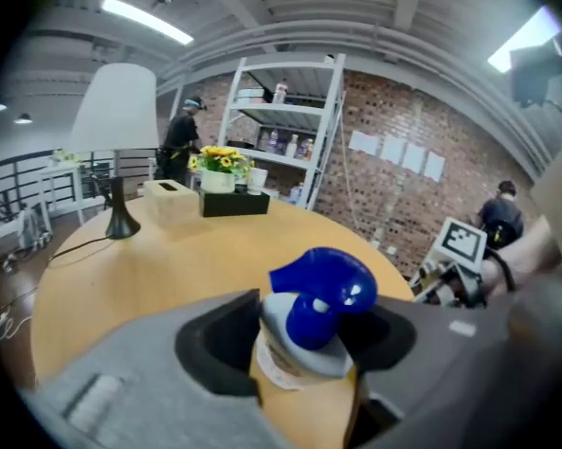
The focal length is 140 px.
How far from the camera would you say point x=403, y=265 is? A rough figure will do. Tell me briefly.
Somewhere near 141 centimeters.
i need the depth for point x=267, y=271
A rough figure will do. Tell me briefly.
Approximately 29 centimeters.
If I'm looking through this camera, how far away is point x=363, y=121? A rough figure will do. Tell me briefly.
Roughly 116 centimeters.
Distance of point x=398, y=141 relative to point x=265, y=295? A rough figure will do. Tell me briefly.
Close to 181 centimeters.
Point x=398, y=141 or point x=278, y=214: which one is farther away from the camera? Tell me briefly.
It would be point x=398, y=141.
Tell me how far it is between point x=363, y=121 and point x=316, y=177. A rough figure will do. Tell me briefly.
Around 82 centimeters.
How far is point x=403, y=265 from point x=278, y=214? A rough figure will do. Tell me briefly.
182 centimeters or so.
